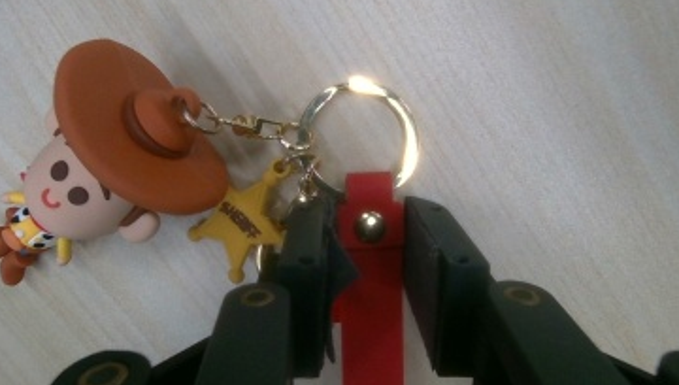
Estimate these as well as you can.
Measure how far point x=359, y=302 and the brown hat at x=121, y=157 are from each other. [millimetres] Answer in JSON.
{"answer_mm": 58}
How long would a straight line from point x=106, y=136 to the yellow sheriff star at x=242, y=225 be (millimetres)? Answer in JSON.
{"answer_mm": 38}
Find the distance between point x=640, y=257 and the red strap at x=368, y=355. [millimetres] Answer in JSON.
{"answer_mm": 77}
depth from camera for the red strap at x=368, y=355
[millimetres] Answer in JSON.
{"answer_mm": 94}
